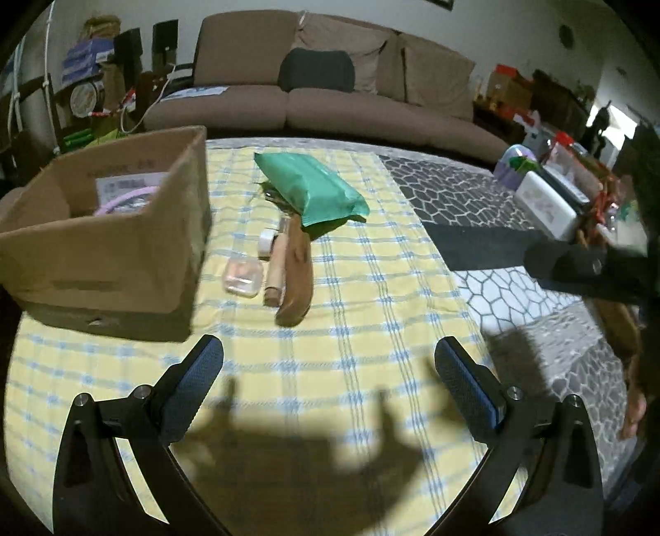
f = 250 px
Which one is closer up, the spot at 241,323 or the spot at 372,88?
Pretty sure it's the spot at 241,323.
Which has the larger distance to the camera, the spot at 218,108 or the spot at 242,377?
The spot at 218,108 is further away.
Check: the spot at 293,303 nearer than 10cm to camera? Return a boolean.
False
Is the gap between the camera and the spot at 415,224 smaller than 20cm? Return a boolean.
False
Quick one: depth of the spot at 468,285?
27.0cm or so.
